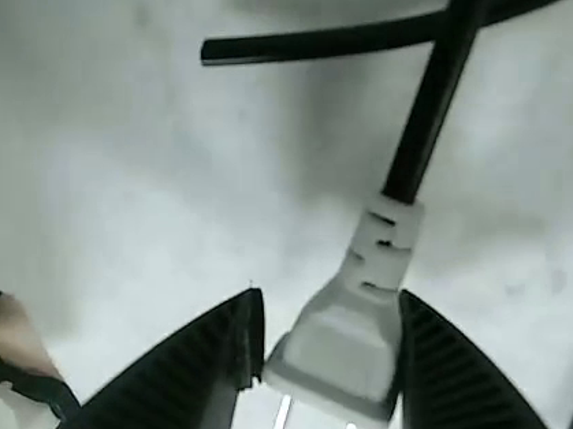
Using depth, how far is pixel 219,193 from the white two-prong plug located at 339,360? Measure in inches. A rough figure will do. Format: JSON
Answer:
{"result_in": 2}
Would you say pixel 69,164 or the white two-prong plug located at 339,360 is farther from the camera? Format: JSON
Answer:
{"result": "pixel 69,164"}
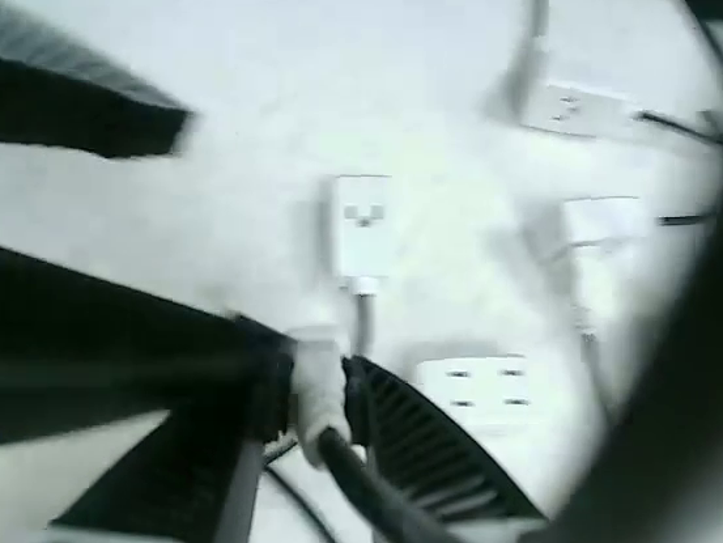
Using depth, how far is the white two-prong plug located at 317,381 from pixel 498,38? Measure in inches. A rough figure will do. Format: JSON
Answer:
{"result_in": 12}
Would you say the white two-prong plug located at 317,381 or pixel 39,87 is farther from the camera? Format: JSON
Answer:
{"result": "white two-prong plug located at 317,381"}
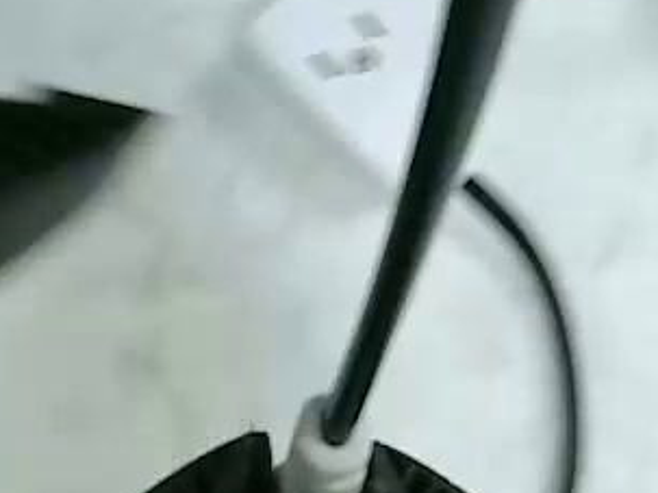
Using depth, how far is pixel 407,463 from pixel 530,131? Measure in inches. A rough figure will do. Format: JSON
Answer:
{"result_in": 5}
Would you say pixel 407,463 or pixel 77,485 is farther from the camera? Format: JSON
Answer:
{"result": "pixel 77,485"}
